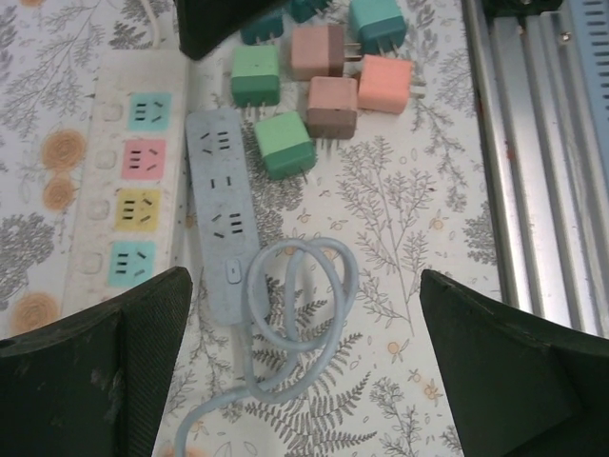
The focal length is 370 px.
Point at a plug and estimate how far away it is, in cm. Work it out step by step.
Position in the image: (332, 105)
Edge pixels: (332, 77), (332, 138)
Span in the image = 138 - 77 = 61 px
Actual span: about 5.1 cm
Distance = focal length * actual span / span in the image = 370 * 5.1 / 61 = 30.9 cm
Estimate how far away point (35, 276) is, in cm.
31.0
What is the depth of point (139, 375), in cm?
10.4
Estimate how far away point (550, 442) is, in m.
0.072
